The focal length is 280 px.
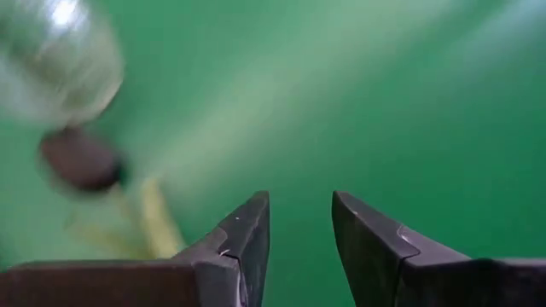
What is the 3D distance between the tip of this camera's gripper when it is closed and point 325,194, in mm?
120

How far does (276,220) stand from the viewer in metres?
0.215

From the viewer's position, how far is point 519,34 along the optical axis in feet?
0.966

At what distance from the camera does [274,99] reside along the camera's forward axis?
0.226 meters

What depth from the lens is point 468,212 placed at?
9.98 inches

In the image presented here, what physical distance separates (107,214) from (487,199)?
0.325 m

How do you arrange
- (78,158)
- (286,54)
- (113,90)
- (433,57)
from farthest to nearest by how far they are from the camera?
(433,57) → (286,54) → (113,90) → (78,158)

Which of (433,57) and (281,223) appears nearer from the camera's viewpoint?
(281,223)

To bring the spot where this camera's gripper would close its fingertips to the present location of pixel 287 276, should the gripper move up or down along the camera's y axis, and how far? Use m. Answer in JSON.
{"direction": "down", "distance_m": 0.073}

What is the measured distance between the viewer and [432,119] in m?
0.257

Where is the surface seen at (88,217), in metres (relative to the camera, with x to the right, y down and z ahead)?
(-0.128, 0.042, 0.187)

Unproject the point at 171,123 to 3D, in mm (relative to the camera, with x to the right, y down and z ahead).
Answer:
(-78, -25, 206)

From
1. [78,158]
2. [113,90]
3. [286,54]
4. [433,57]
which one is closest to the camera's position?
[78,158]

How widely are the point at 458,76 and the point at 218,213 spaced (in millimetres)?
262

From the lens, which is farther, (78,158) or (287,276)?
(287,276)

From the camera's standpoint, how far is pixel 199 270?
1.40 inches

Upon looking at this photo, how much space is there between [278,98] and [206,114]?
60 millimetres

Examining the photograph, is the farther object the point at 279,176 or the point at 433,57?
the point at 433,57

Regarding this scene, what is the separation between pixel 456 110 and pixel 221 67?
0.225m

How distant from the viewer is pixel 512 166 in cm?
27.1

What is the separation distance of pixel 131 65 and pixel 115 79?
0.016 m

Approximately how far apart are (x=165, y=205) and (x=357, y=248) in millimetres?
157

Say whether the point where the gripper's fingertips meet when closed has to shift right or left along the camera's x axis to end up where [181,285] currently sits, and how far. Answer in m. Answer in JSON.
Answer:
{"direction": "left", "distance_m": 0.022}

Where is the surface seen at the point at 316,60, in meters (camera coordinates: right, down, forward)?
(0.036, -0.083, 0.239)

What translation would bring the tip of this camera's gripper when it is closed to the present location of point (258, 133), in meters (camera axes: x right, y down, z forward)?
(-0.024, -0.037, 0.111)

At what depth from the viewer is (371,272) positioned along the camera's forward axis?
0.234 ft

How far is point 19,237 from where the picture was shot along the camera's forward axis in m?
0.177
